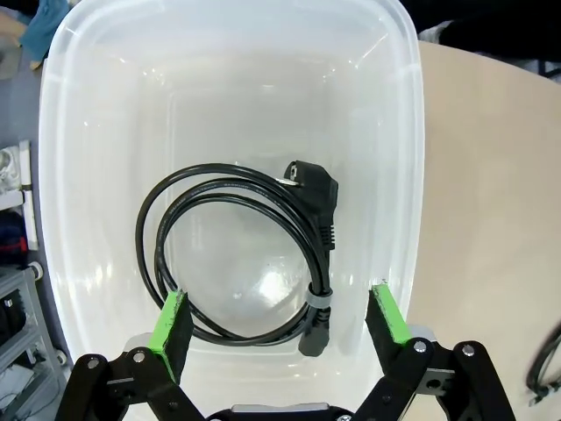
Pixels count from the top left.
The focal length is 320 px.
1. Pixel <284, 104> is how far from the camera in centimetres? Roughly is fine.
~25 centimetres
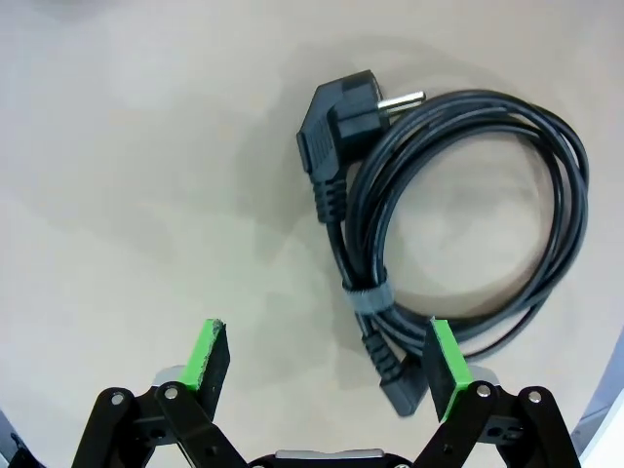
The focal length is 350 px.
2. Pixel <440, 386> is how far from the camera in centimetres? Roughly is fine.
~11 centimetres
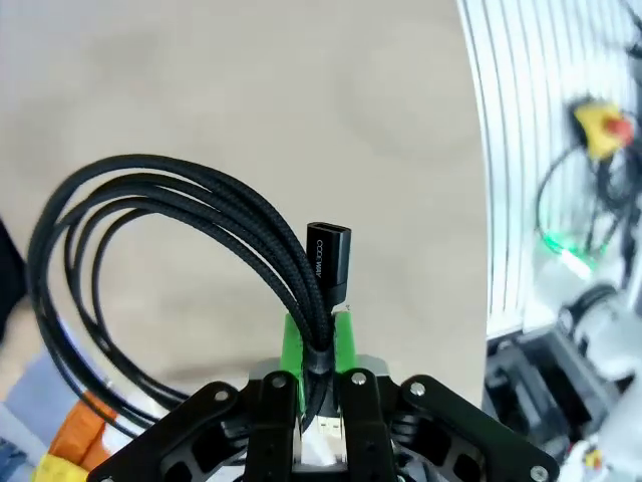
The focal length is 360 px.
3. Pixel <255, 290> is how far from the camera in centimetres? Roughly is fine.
~43 centimetres
